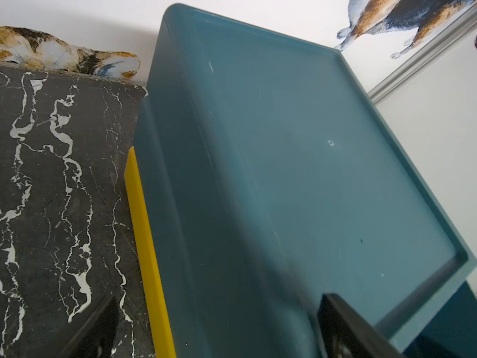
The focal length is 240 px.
how far away is the yellow slab near (166, 357) from the camera in this shot Answer: 20.3 centimeters, roughly.
Find the gripper displacement, left-right and up-down in the camera view, that aligns it with the yellow slab near (166, 357). Answer: That's 4.5 centimeters left and 13.5 centimeters down.
